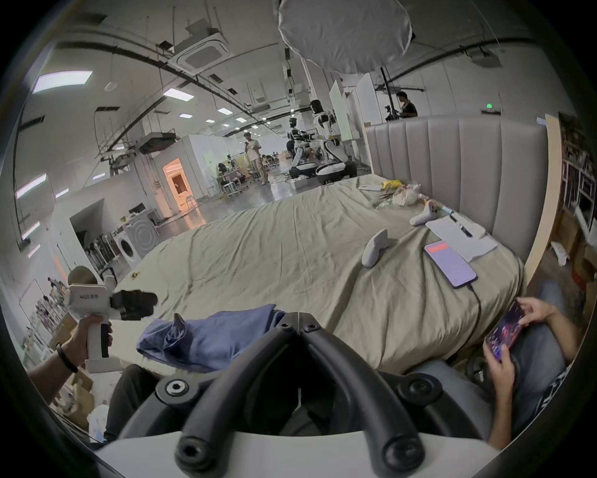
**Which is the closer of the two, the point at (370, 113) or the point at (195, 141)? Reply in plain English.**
The nearer to the camera, of the point at (370, 113) and the point at (195, 141), is the point at (370, 113).

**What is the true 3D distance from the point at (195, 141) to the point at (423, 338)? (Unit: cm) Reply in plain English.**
The real-world distance between the point at (195, 141) and the point at (423, 338) is approximately 770 centimetres.

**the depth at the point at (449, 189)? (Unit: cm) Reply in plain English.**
The depth of the point at (449, 189) is 48 centimetres.

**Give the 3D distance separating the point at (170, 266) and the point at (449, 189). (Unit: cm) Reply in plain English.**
A straight line from the point at (170, 266) to the point at (449, 189) would be 130 centimetres long.

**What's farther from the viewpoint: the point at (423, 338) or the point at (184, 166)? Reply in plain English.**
Between the point at (423, 338) and the point at (184, 166), the greater distance from the camera belongs to the point at (184, 166).

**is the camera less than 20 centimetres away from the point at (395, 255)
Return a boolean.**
false

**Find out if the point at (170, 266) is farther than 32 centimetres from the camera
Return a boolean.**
true

